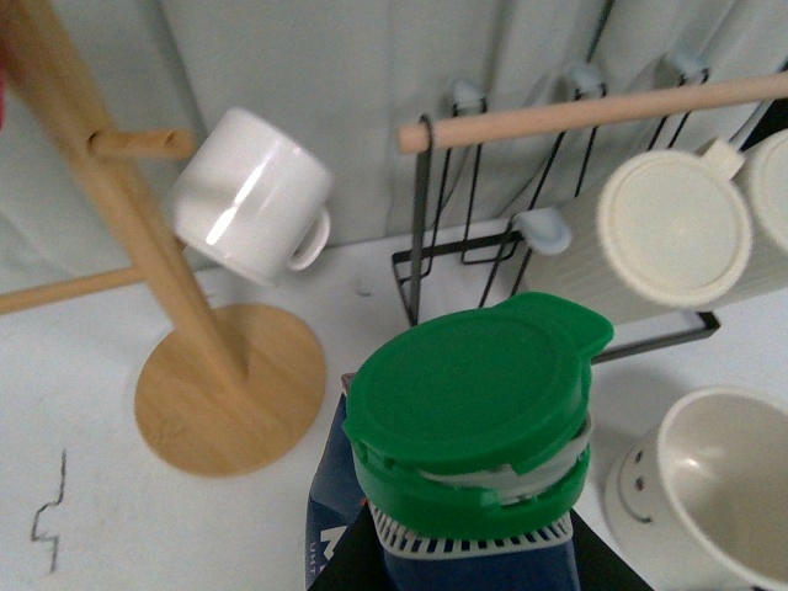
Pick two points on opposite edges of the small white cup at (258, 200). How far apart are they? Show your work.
Real span ≈ 6.7 cm
Opposite edges: (216, 261), (298, 145)
Span in pixels = √((298 - 216)² + (261 - 145)²) = 142 px
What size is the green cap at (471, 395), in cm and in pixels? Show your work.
Real span ≈ 4.2 cm
Opposite edges: (371, 499), (566, 300)
Span in pixels = √((566 - 371)² + (499 - 300)²) = 279 px
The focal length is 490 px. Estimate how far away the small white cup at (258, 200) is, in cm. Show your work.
Depth = focal length · real span / span in pixels = 490 · 6.7 / 142 = 23.1 cm
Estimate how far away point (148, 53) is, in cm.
22.3
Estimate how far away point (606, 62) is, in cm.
30.6
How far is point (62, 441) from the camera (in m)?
0.317
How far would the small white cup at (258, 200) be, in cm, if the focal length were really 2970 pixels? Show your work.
Depth = focal length · real span / span in pixels = 2970 · 6.7 / 142 = 140.1 cm
